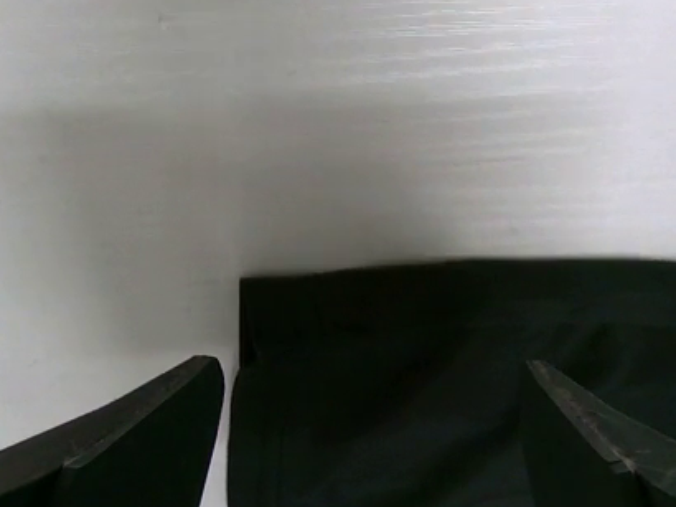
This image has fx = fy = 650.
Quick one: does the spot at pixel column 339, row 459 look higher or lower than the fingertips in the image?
lower
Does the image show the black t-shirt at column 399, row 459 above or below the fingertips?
below
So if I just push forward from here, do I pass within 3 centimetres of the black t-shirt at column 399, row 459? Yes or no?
no
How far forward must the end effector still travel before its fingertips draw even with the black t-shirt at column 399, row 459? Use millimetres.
13 millimetres
